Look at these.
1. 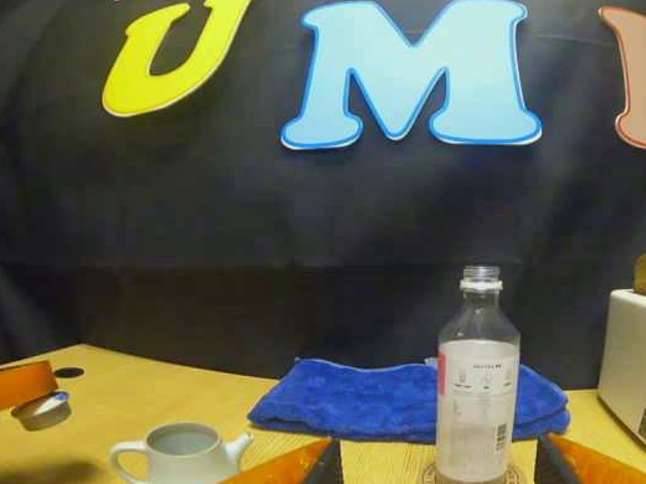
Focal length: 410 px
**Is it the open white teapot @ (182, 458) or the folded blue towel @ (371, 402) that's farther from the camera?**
folded blue towel

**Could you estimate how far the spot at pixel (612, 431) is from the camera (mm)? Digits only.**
272

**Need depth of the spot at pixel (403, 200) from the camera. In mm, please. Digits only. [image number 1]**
481

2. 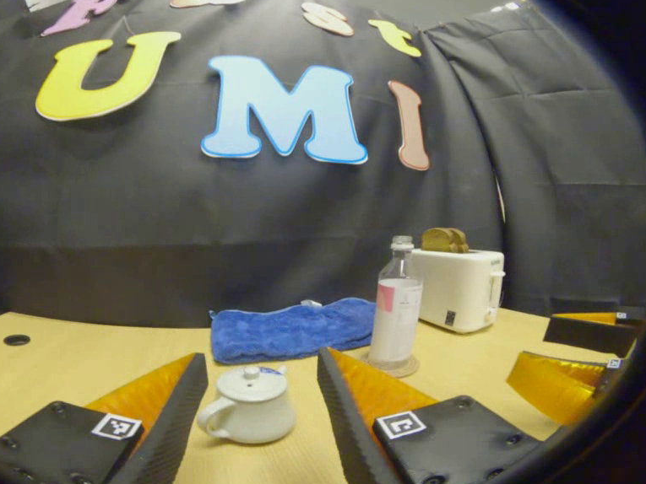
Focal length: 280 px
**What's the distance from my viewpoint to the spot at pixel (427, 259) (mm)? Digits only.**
555

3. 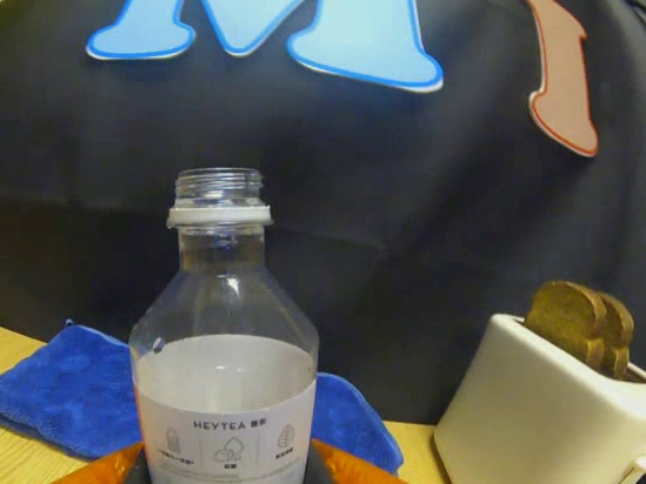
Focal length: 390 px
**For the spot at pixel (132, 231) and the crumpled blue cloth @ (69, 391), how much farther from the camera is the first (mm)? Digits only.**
100

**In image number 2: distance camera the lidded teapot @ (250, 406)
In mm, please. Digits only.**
174

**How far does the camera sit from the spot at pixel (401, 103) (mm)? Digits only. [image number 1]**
490

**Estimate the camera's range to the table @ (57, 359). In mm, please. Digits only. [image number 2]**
212

